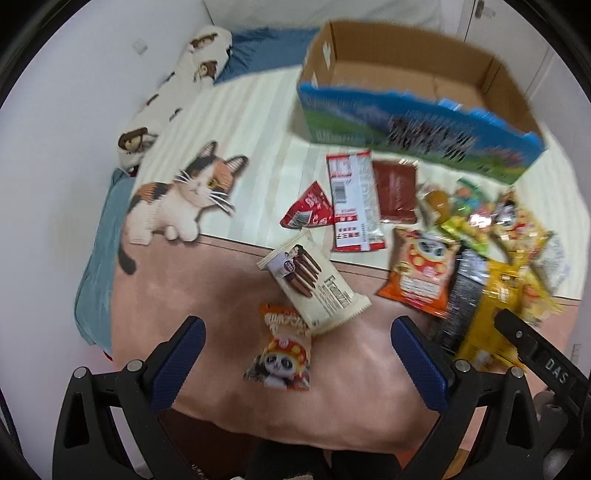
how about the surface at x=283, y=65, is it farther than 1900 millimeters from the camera No
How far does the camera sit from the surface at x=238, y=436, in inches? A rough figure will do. 10 inches
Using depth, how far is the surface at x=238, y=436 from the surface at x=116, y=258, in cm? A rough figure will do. 37 centimeters
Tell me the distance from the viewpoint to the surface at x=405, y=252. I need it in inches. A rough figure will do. 9 inches
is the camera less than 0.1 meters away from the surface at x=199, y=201 No
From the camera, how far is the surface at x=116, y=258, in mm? 320 millimeters
